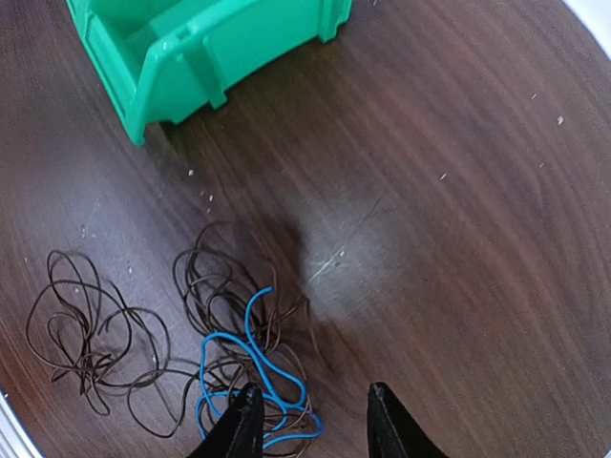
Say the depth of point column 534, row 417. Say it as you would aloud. eighteen centimetres
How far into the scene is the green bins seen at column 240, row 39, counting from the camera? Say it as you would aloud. fifteen centimetres
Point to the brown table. column 458, row 191
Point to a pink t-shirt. not in this picture
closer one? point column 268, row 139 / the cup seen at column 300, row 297 not in this picture
